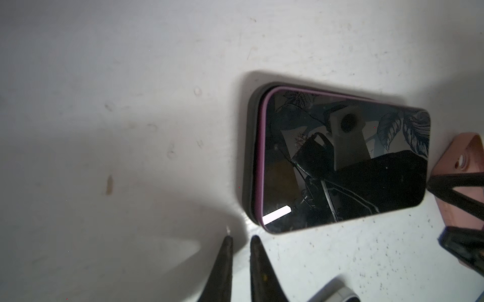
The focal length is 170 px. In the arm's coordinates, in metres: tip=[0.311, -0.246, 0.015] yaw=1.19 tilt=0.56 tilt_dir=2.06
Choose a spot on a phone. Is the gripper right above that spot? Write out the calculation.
Phone: pixel (340, 162)
Going straight down, the gripper lands at: (236, 240)
Gap right in the picture ≈ 0.062 m
Gap up in the picture ≈ 0.041 m
Picture right, in the arm's axes = (cos(yaw), sin(yaw)) = (cos(1.19), sin(1.19)) = (0.372, 0.928)
Picture up, in the arm's axes = (-sin(yaw), cos(yaw)) = (-0.928, 0.372)
Move = gap right * picture right + gap up * picture up = 0.062 * (0.372, 0.928) + 0.041 * (-0.928, 0.372) = (-0.015, 0.073) m
Target = tip + move = (0.311, -0.246) + (-0.015, 0.073) = (0.296, -0.173) m
Distance to move = sqrt((-0.015)^2 + 0.073^2) = 0.075 m
Lined up (within 0.02 m)? 0.075 >= 0.02, so no
